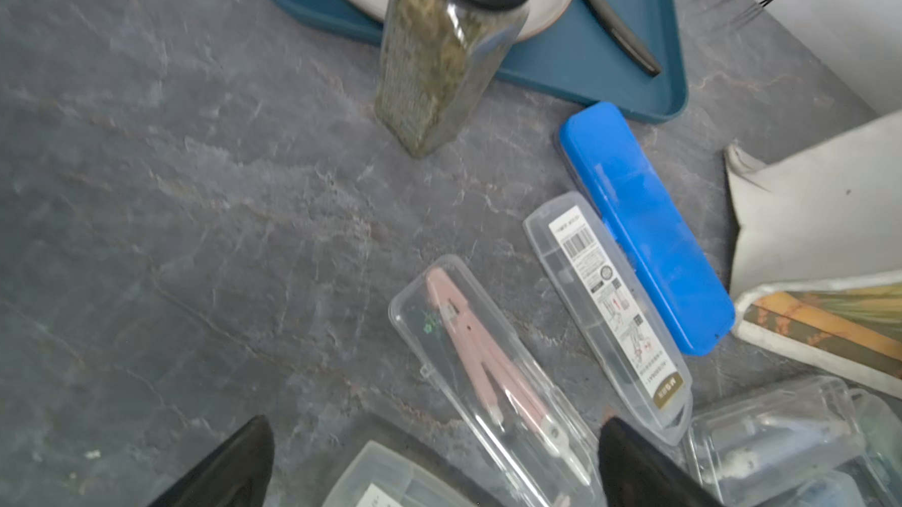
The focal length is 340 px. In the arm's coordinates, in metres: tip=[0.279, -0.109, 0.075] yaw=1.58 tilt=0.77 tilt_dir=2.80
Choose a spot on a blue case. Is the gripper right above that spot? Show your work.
Blue case: at (609, 166)
Spot straight below the gripper: (389, 386)
Error right in the image ≈ 0.134 m
Error up in the image ≈ 0.119 m
Image right, in the arm's axes = (cos(yaw), sin(yaw)) = (cos(1.58), sin(1.58)) = (-0.009, 1.000)
Image up, in the arm's axes = (-sin(yaw), cos(yaw)) = (-1.000, -0.009)
Move = error right × image right + error up × image up = 0.134 × (-0.009, 1.000) + 0.119 × (-1.000, -0.009) = (-0.120, 0.133) m
New position = tip + move = (0.279, -0.109) + (-0.120, 0.133) = (0.159, 0.024) m
Distance to move = √((-0.120)² + 0.133²) = 0.179 m
Lined up (within 0.02 m)? 0.179 ≥ 0.02, so no
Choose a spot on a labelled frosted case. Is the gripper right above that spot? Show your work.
Labelled frosted case: at (603, 294)
Spot straight below the gripper: (389, 386)
Error right in the image ≈ 0.115 m
Error up in the image ≈ 0.043 m
Image right, in the arm's axes = (cos(yaw), sin(yaw)) = (cos(1.58), sin(1.58)) = (-0.009, 1.000)
Image up, in the arm's axes = (-sin(yaw), cos(yaw)) = (-1.000, -0.009)
Move = error right × image right + error up × image up = 0.115 × (-0.009, 1.000) + 0.043 × (-1.000, -0.009) = (-0.044, 0.115) m
New position = tip + move = (0.279, -0.109) + (-0.044, 0.115) = (0.235, 0.006) m
Distance to move = √((-0.044)² + 0.115²) = 0.123 m
Lined up (within 0.02 m)? 0.123 ≥ 0.02, so no
